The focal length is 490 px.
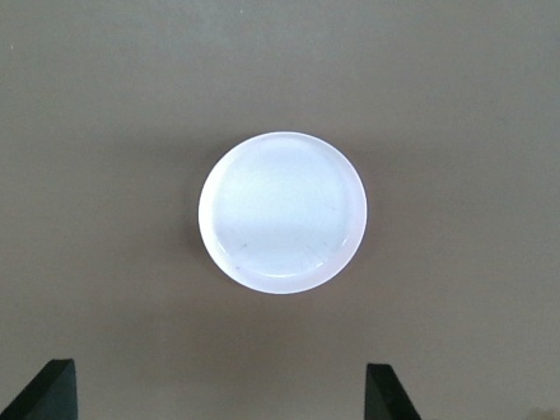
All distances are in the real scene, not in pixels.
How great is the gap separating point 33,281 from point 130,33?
0.30 metres

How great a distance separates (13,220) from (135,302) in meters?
0.17

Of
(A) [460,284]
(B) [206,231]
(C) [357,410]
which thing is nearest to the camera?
(B) [206,231]

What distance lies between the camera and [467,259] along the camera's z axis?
589 mm

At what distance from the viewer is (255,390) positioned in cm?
61.8

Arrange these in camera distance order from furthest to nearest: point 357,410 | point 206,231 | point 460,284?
point 357,410, point 460,284, point 206,231

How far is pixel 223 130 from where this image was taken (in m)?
0.53

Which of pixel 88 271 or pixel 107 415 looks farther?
pixel 107 415

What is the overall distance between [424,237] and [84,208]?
1.272 feet

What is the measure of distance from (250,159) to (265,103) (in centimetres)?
6.2

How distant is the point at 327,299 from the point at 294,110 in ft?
0.74

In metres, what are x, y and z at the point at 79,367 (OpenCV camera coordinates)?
(-0.245, 0.192, 0.593)

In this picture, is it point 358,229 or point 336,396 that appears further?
point 336,396

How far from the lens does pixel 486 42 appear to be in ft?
1.71

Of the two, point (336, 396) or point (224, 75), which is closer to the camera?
point (224, 75)

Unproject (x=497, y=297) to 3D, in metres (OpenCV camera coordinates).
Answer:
(0.260, 0.105, 0.605)

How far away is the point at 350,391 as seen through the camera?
0.63m

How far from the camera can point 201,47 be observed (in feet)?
1.65

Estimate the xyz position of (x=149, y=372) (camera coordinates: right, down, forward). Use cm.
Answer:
(-16.0, 19.9, 60.2)

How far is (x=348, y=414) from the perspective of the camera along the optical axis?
0.64m

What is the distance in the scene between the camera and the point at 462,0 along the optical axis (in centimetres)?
50.8

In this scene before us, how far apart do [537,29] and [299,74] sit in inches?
10.04

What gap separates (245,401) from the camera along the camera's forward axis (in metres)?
0.62
